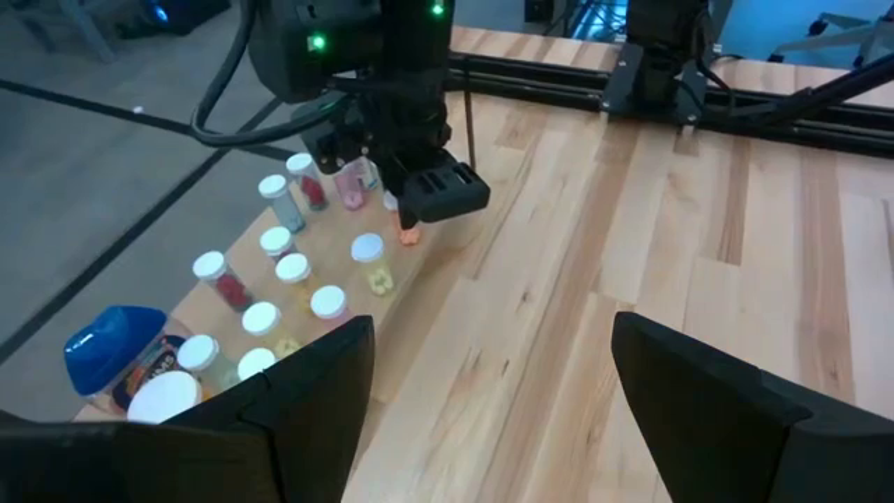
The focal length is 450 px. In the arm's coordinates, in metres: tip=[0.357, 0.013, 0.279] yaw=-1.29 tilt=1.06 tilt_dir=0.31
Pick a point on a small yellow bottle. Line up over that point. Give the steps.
Small yellow bottle: at (294, 267)
Spot straight below the gripper: below the picture
Gap right in the picture ~ -0.150 m
Gap up in the picture ~ 0.176 m
Picture right, in the arm's axes = (cos(yaw), sin(yaw)) = (cos(-1.29), sin(-1.29)) = (0.277, -0.961)
Picture up, in the arm's axes = (-sin(yaw), cos(yaw)) = (0.961, 0.277)
Move = gap right * picture right + gap up * picture up = -0.150 * (0.277, -0.961) + 0.176 * (0.961, 0.277) = (0.128, 0.193) m
New position = tip + move = (0.357, 0.013) + (0.128, 0.193) = (0.485, 0.206) m
Distance to move = sqrt(0.128**2 + 0.193**2) = 0.232 m
Lined up before the move (within 0.02 m)? 0.232 >= 0.02, so no
